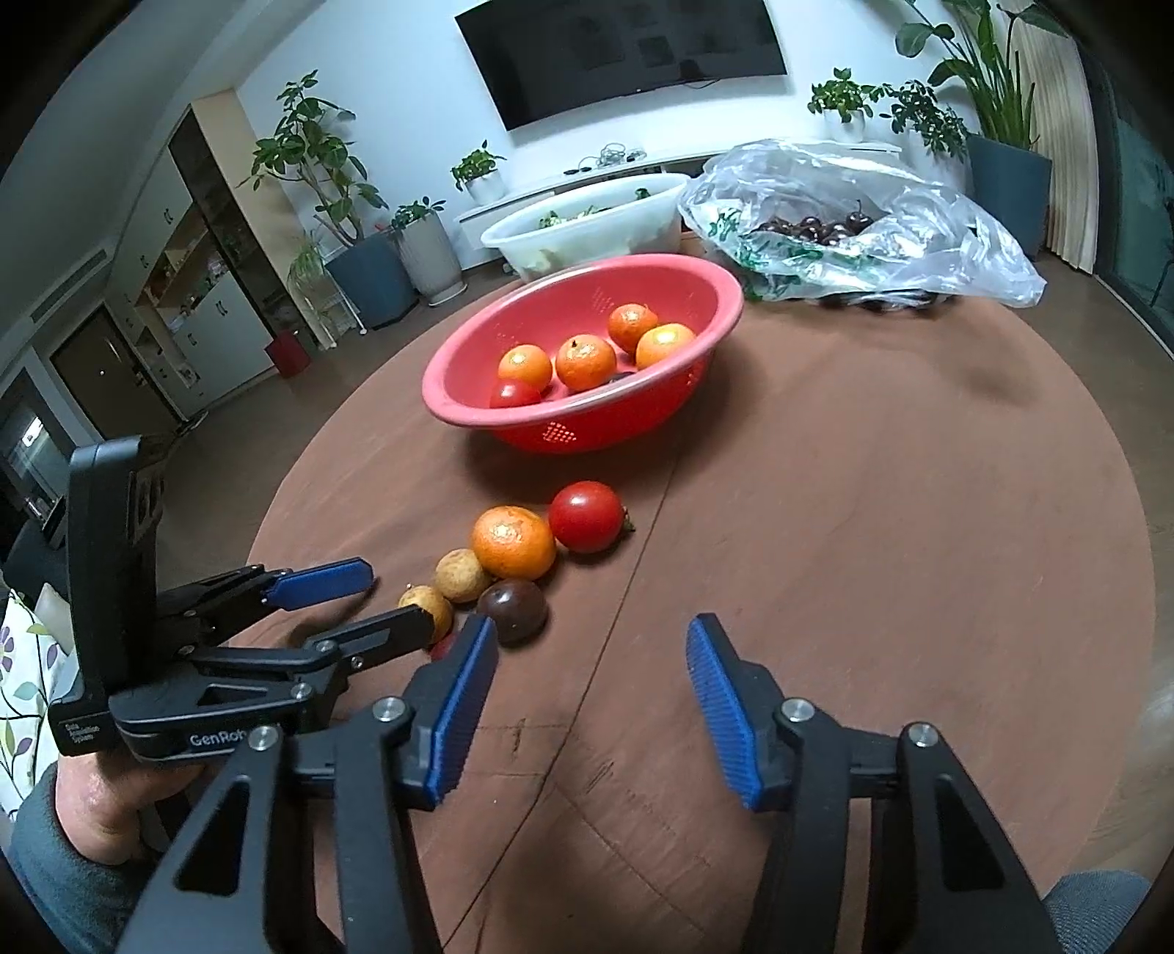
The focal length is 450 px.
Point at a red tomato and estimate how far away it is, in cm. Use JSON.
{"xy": [585, 518], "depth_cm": 18.4}
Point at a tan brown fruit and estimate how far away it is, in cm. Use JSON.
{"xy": [462, 577], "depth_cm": 19.4}
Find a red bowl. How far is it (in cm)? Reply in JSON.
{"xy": [687, 289], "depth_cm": 26.2}
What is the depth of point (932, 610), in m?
0.131
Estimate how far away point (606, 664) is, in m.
0.164
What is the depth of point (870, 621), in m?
0.139
